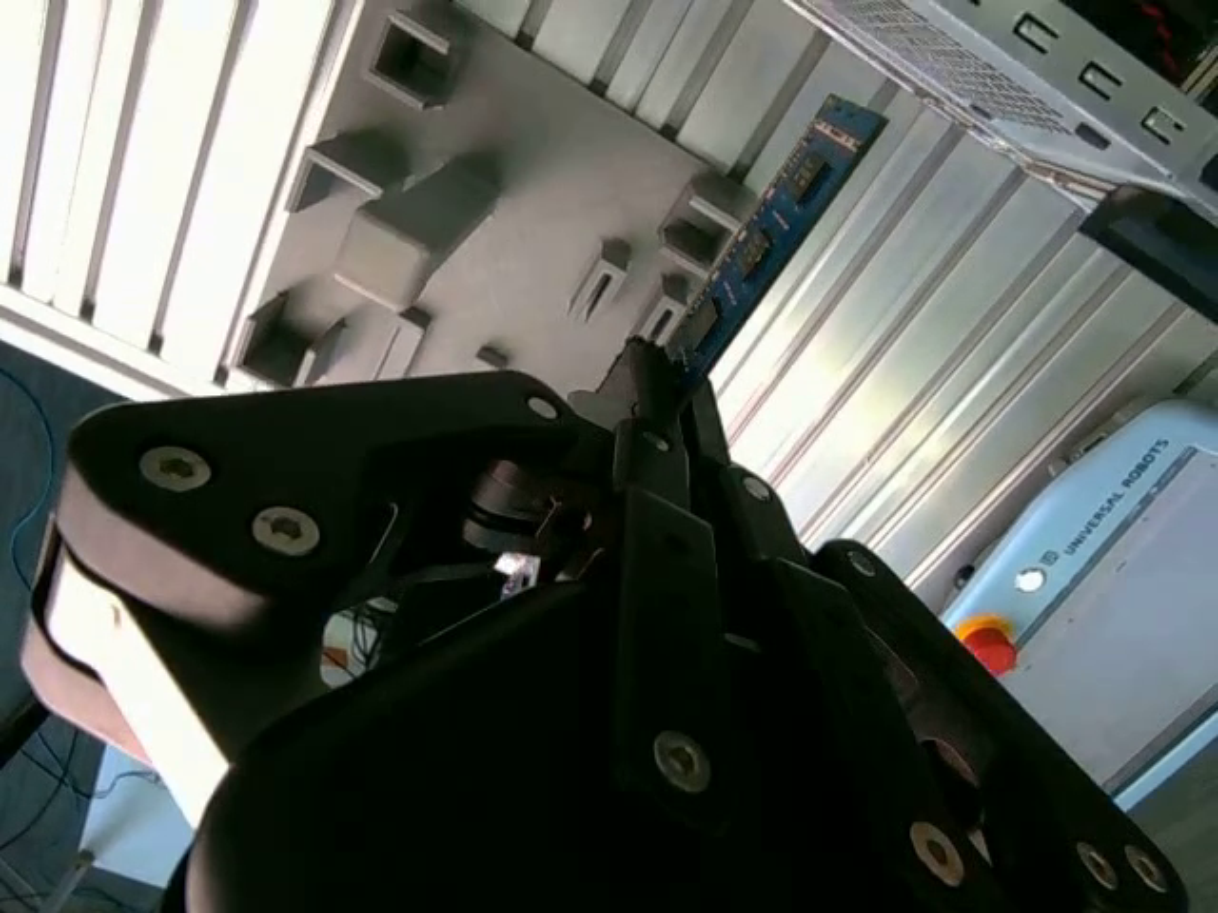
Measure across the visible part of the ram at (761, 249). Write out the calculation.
True size ≈ 5.9 cm
Endpoints: (680, 366), (860, 107)
Size in pixels = sqrt((860 - 680)^2 + (366 - 107)^2) = 315 px
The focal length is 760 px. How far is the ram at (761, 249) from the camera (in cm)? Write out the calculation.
Depth = focal length * true size / size in pixels = 760 * 5.9 / 315 = 14.2 cm
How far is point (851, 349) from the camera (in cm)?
41.2
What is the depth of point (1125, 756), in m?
0.53
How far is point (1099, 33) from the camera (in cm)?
18.9
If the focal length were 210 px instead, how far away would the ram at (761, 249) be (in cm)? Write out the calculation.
Depth = focal length * true size / size in pixels = 210 * 5.9 / 315 = 3.9 cm
